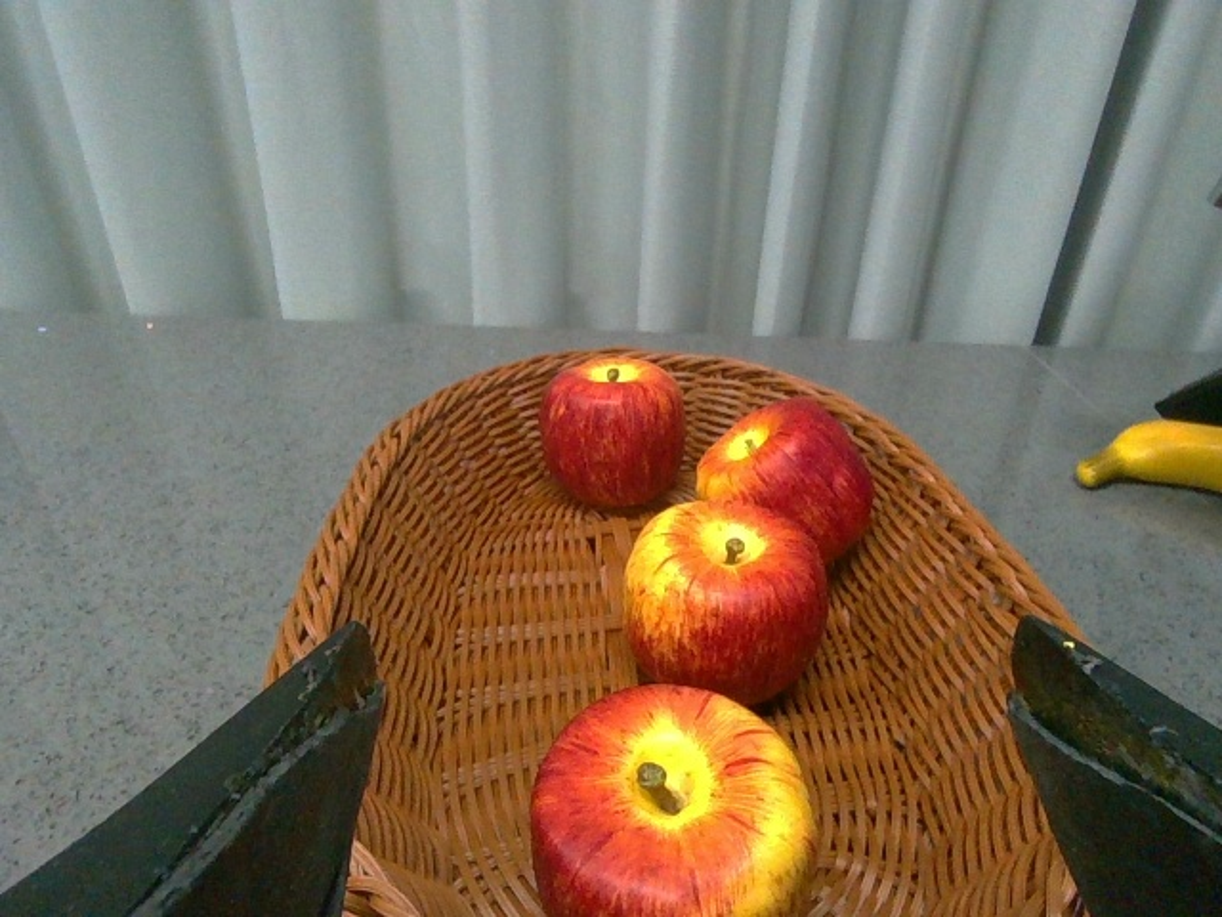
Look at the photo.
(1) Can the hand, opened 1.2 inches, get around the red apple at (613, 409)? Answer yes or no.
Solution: no
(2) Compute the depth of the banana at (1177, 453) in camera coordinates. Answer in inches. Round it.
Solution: 17
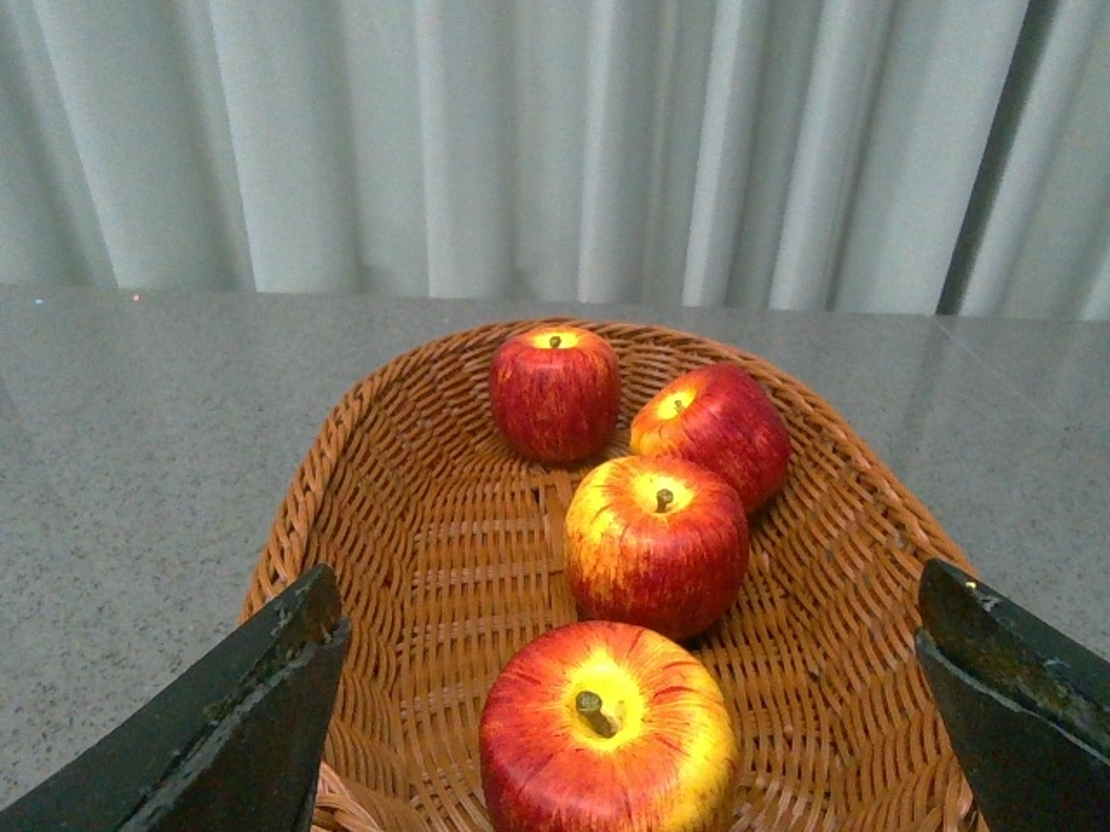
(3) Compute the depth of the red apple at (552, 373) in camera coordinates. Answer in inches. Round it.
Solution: 13
